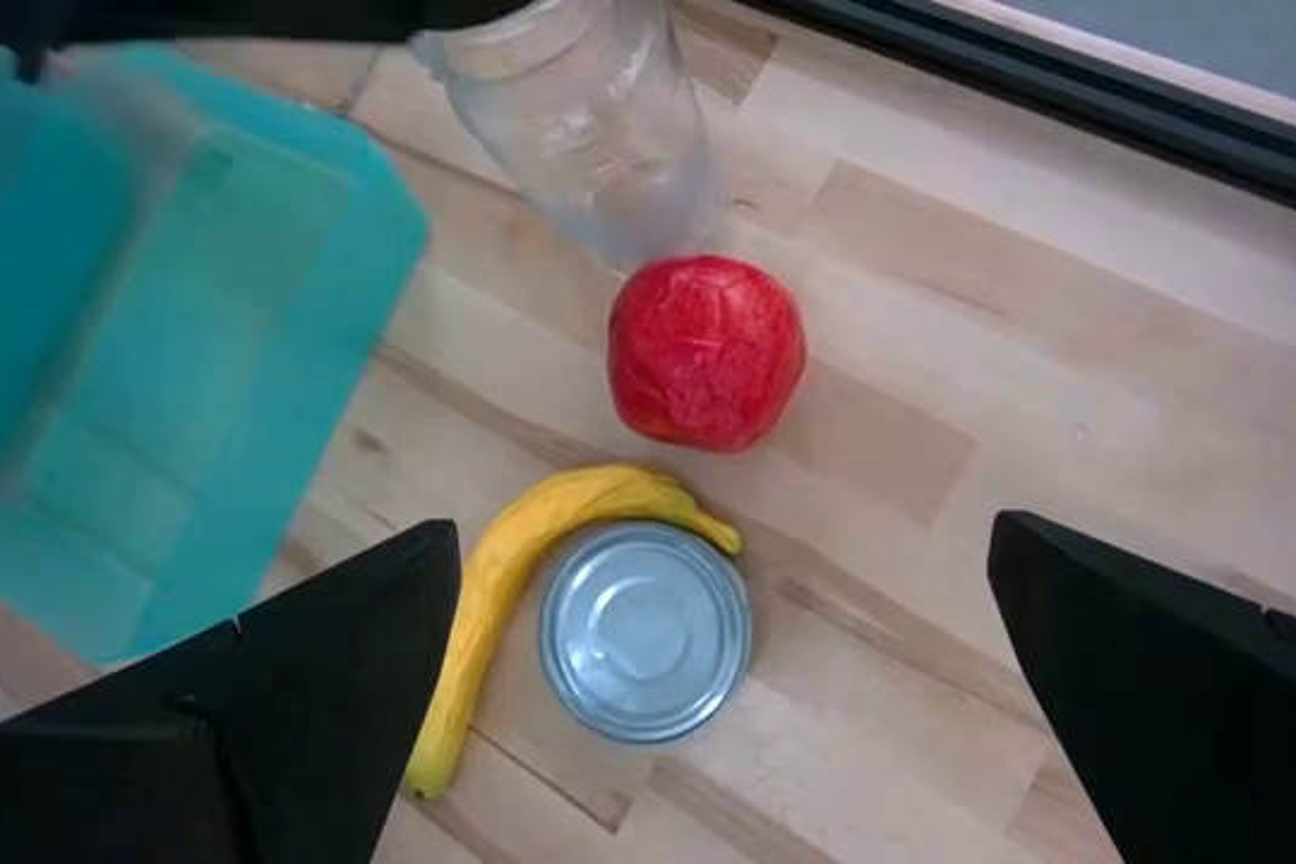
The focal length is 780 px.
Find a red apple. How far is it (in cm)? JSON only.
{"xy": [704, 351], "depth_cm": 27.6}
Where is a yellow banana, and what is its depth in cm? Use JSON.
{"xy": [488, 574], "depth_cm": 32.4}
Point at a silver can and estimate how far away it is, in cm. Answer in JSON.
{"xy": [644, 630], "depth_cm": 31.2}
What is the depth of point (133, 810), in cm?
5.0
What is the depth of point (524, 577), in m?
0.337
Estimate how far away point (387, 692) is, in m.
0.084
